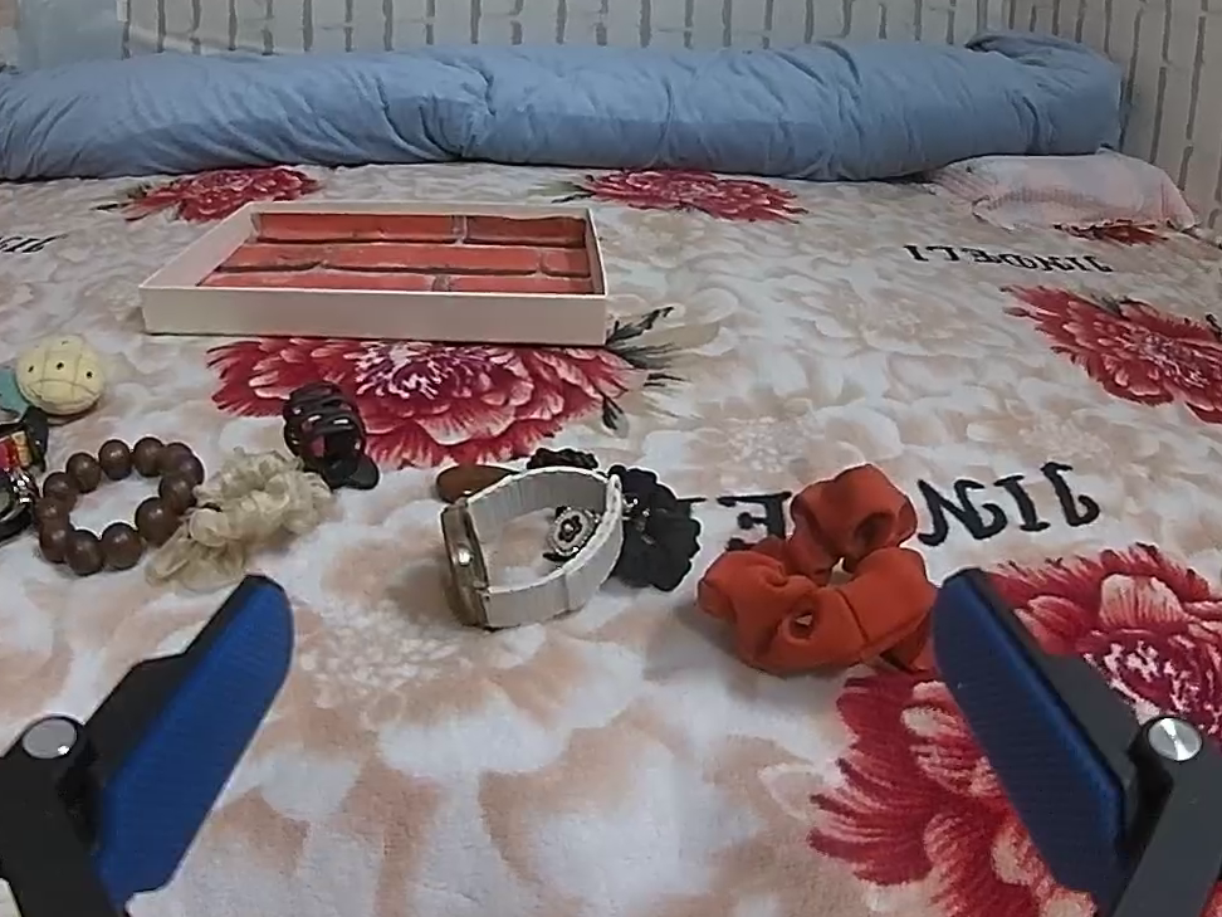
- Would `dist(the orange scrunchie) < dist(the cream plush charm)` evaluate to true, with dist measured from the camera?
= yes
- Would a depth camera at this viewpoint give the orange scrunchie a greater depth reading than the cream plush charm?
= no
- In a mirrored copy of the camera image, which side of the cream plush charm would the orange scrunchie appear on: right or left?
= left
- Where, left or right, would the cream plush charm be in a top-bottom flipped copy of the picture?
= left
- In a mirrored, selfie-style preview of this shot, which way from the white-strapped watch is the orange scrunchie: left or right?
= left
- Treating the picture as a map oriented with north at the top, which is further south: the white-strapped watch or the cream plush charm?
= the white-strapped watch
